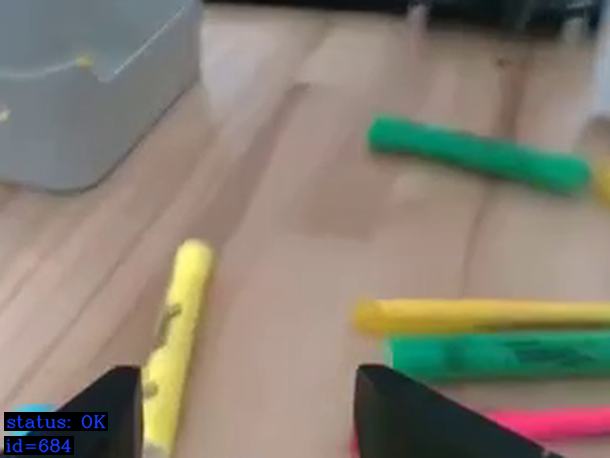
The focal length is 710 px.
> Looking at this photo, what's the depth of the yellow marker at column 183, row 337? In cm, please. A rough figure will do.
30
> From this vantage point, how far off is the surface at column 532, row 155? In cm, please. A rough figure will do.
40
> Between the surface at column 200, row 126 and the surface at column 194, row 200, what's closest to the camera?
surface at column 194, row 200
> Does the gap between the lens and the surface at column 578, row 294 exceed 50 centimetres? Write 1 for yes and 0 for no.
0
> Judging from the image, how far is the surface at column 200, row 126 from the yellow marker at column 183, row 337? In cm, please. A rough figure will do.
20
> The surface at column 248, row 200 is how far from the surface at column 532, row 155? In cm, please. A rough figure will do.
15
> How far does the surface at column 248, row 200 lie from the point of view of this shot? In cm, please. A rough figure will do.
40
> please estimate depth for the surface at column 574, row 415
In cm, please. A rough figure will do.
28
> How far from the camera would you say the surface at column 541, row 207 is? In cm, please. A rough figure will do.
39
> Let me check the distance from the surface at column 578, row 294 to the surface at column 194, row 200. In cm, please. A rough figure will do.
20
